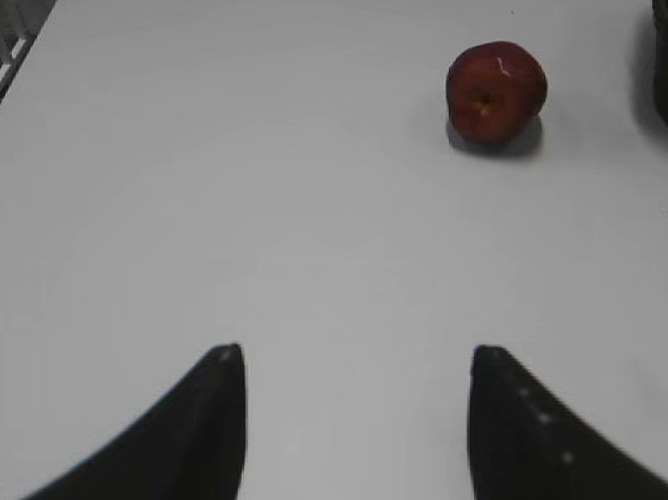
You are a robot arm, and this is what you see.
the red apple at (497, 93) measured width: 72 mm
